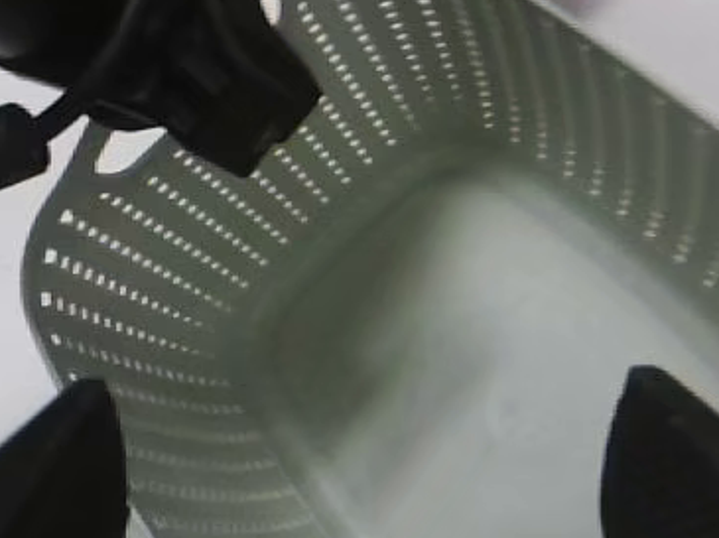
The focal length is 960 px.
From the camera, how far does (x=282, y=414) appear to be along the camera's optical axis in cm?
36.2

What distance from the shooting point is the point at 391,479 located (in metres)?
0.345

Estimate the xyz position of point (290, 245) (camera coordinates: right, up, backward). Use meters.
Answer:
(-0.026, 0.009, -0.369)

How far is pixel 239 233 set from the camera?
1.159 ft

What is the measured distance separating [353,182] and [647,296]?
0.380 feet

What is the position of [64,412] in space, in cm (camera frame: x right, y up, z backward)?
(-3.2, -1.6, -10.7)

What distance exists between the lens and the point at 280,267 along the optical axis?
371mm

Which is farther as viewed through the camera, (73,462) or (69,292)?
(69,292)

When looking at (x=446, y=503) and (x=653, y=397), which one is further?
(x=446, y=503)

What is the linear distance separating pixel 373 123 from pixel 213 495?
0.144m

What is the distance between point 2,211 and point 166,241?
0.147m

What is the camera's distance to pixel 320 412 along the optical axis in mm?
360

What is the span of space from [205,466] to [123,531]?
8.16 inches

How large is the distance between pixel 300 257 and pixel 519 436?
0.107 m

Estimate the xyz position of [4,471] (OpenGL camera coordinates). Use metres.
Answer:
(-0.034, -0.020, -0.095)

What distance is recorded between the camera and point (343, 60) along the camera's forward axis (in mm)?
332

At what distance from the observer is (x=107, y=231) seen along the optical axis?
31.3 centimetres

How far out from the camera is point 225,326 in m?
0.364

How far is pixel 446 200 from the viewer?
0.369 m

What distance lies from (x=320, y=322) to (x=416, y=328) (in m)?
0.039

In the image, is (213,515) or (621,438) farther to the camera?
(213,515)
